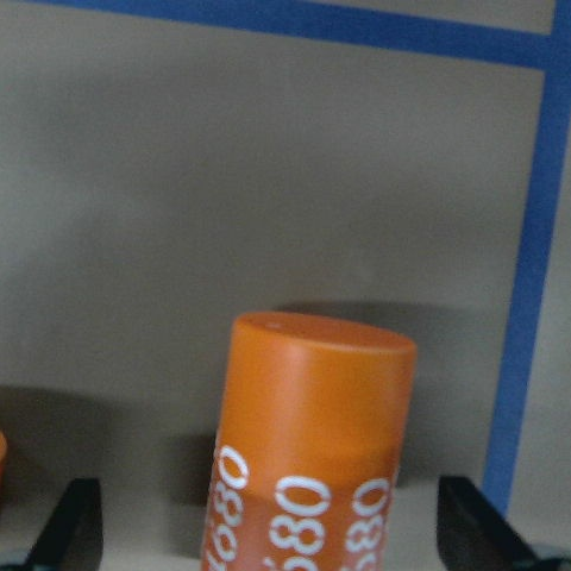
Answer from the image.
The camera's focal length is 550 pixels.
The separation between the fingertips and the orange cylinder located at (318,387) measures 5.8cm.
